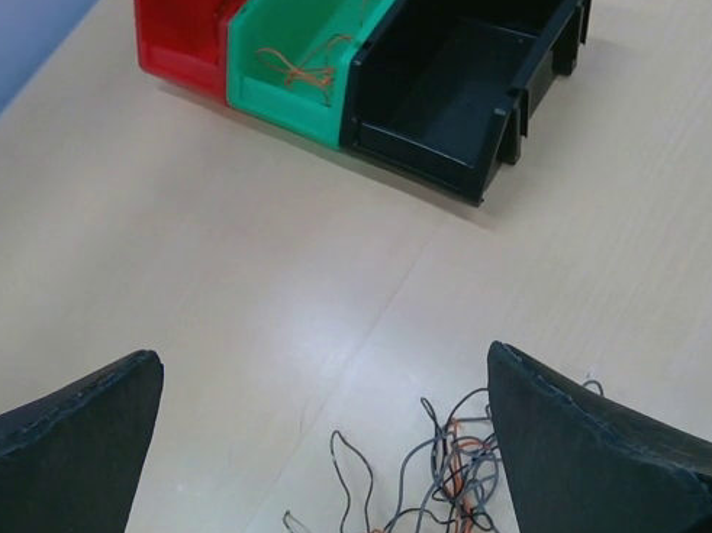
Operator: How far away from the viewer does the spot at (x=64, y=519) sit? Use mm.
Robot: 94mm
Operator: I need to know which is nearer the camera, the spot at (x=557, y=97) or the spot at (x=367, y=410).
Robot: the spot at (x=367, y=410)
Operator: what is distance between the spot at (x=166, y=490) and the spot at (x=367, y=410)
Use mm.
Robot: 152mm
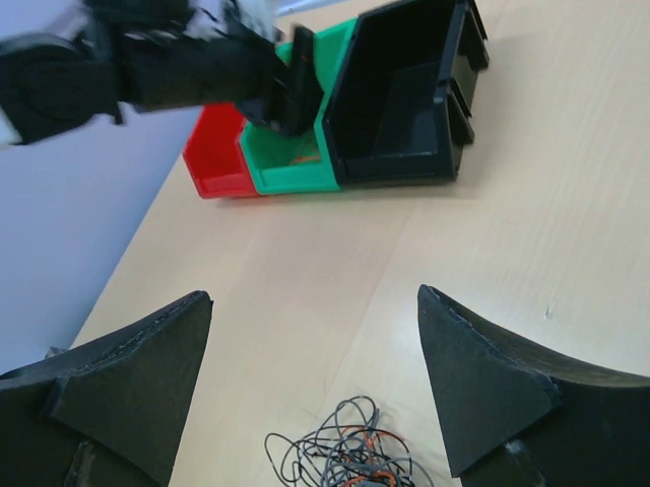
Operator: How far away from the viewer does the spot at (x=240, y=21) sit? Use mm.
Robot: 333mm
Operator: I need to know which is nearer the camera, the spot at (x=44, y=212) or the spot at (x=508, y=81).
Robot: the spot at (x=508, y=81)
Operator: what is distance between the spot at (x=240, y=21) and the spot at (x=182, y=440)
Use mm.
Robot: 409mm
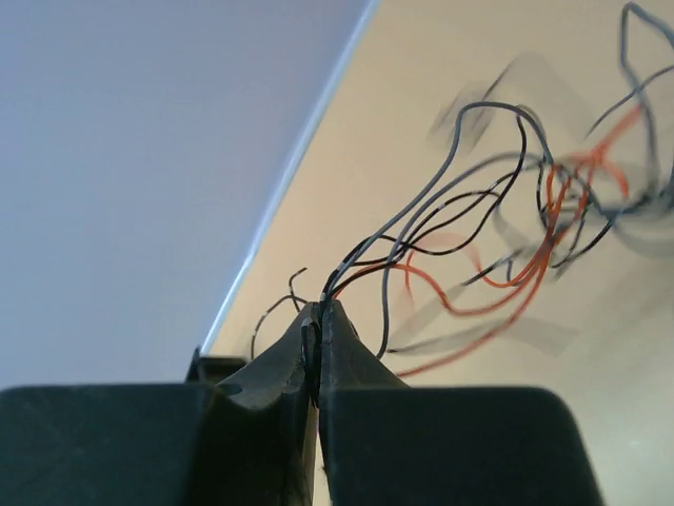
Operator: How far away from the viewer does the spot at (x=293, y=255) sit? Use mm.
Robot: 579mm
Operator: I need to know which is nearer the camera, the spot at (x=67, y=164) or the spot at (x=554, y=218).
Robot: the spot at (x=554, y=218)
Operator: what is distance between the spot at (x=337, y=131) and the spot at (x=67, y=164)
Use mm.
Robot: 349mm
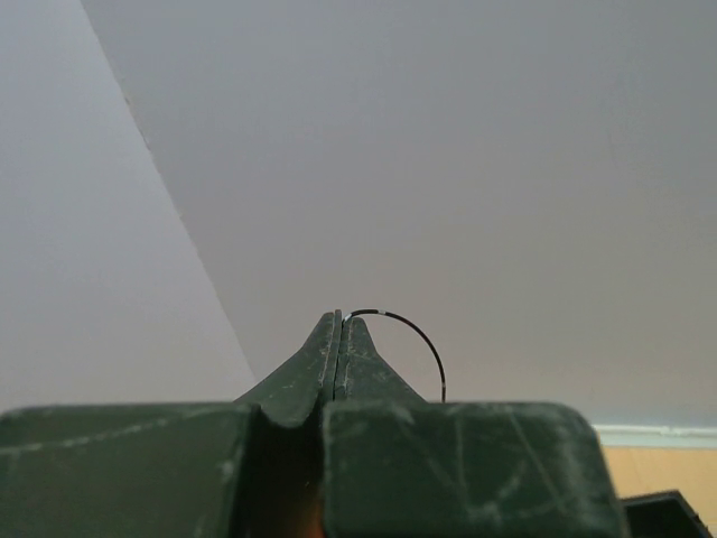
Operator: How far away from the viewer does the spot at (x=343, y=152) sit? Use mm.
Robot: 471mm
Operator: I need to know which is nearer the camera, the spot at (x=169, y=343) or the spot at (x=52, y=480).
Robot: the spot at (x=52, y=480)
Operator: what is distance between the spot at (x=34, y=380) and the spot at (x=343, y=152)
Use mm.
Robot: 350mm
